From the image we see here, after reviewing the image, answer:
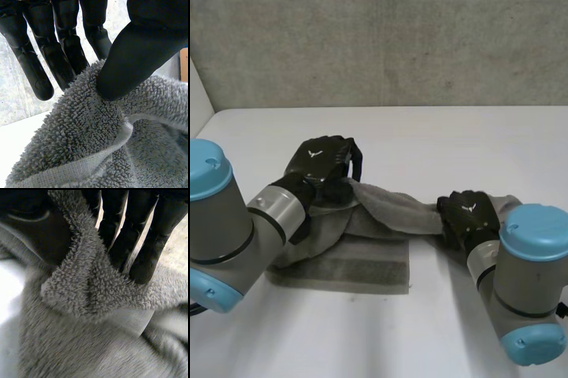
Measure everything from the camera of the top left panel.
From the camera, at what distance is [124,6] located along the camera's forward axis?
0.88 m

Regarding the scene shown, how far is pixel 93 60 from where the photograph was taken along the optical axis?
782 mm

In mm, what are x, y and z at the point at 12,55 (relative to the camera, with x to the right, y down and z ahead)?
(-306, -144, 560)

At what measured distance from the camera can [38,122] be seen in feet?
1.79

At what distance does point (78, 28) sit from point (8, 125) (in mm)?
513

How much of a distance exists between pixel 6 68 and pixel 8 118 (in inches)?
7.43

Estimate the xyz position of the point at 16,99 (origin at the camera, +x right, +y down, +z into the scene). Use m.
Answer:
(-0.300, 0.022, 0.580)

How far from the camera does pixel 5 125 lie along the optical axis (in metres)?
0.56

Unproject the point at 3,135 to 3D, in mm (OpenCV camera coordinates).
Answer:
(-292, 132, 481)

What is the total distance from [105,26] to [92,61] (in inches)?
7.93

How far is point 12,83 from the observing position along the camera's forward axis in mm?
568

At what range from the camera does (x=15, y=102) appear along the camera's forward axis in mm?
579

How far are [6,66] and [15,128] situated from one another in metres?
0.23

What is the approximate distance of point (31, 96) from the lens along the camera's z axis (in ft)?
2.02

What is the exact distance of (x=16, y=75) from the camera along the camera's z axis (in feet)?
1.89

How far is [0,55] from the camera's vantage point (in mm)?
537

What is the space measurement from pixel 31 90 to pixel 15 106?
0.291ft
